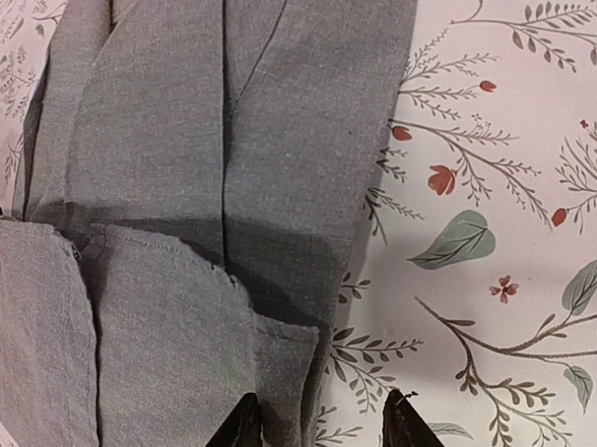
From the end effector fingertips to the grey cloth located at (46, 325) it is 14.8 cm.
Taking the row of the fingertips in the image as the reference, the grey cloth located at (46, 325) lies above it.
